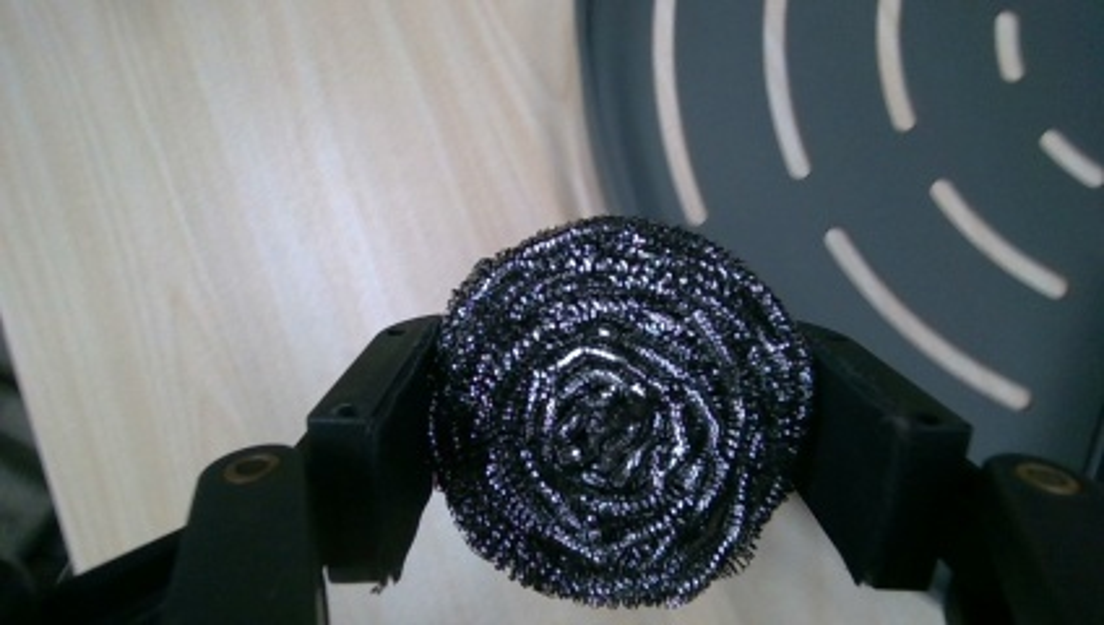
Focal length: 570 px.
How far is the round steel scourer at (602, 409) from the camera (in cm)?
7.5
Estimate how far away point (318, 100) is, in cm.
21.8
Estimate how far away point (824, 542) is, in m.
0.19
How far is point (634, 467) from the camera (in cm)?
6.8
